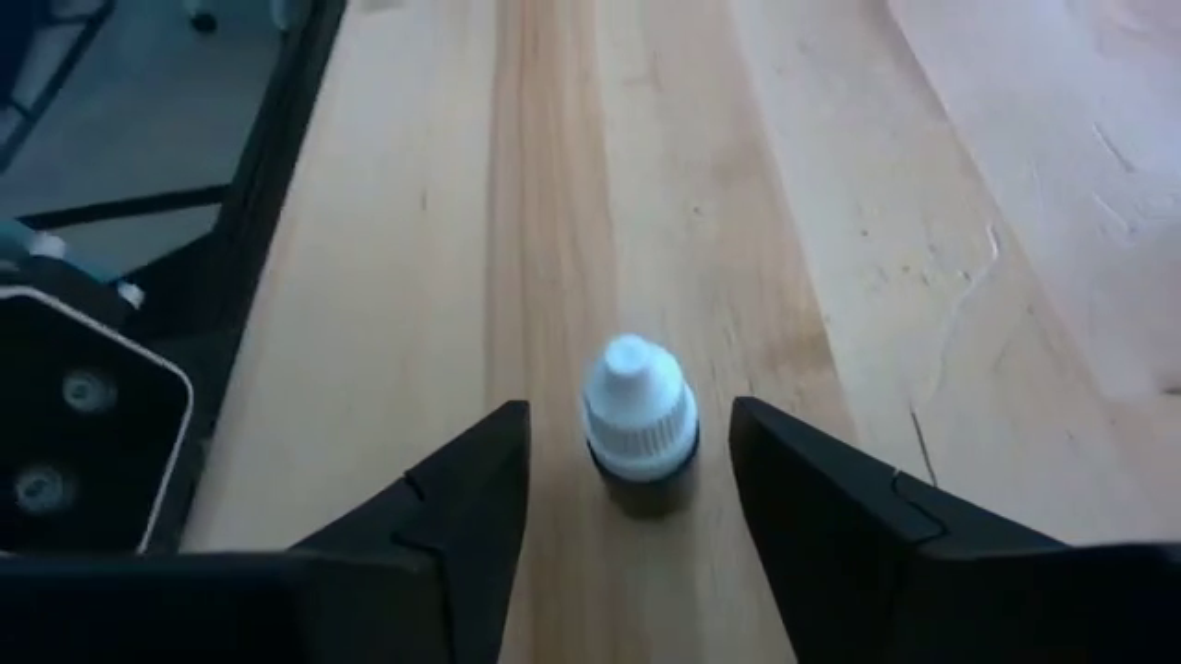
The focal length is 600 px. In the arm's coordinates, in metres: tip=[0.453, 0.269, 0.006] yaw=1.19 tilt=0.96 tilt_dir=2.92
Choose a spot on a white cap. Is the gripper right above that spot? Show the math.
White cap: pixel (643, 434)
Going straight down, the gripper lands at: (644, 432)
Offset right in the picture ≈ 0.003 m
Offset up in the picture ≈ -0.012 m
Picture right, in the arm's axes = (cos(yaw), sin(yaw)) = (cos(1.19), sin(1.19)) = (0.372, 0.928)
Picture up, in the arm's axes = (-sin(yaw), cos(yaw)) = (-0.928, 0.372)
Move = offset right × picture right + offset up × picture up = 0.003 × (0.372, 0.928) + (-0.012) × (-0.928, 0.372) = (0.012, -0.002) m
New position = tip + move = (0.453, 0.269) + (0.012, -0.002) = (0.465, 0.267) m
Distance to move = √(0.012² + (-0.002)²) = 0.012 m
Lined up (within 0.02 m)? 0.012 < 0.02, so yes
